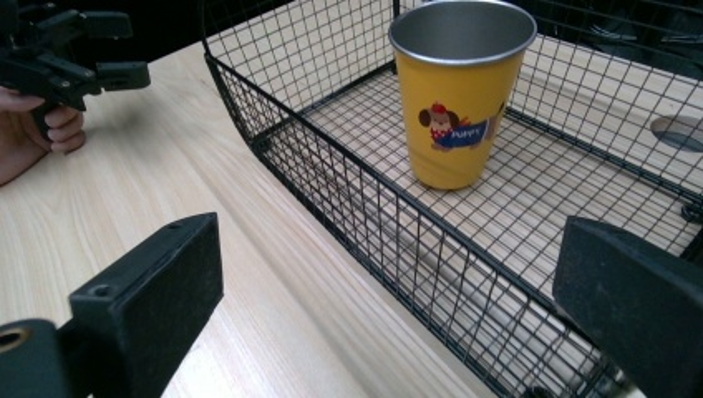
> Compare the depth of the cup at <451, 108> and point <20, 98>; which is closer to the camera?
the cup at <451, 108>
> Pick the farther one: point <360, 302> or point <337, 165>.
point <337, 165>
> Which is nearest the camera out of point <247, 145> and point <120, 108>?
point <247, 145>
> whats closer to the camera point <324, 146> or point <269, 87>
point <324, 146>
